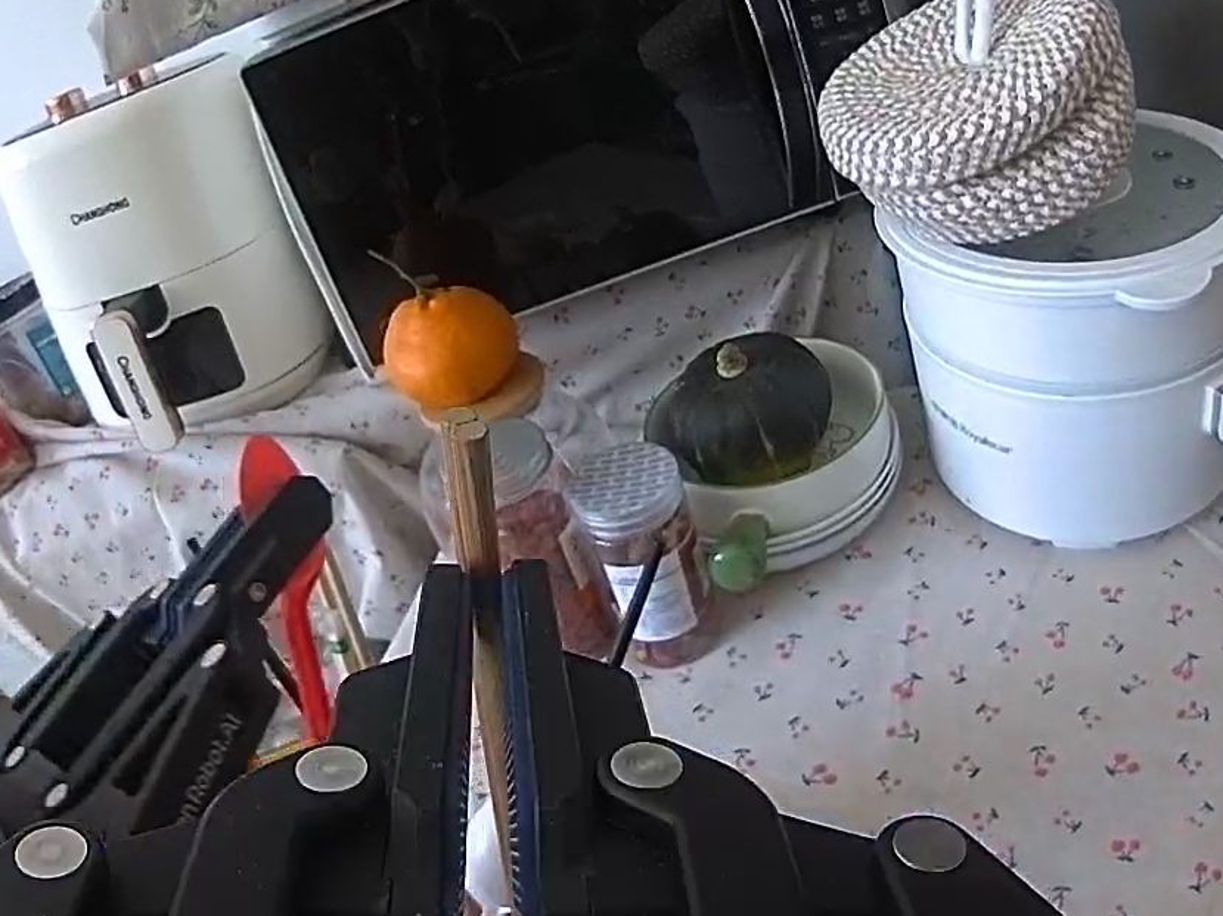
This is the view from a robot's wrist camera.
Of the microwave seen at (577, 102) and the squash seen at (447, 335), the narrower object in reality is the squash.
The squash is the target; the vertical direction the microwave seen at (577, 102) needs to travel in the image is down.
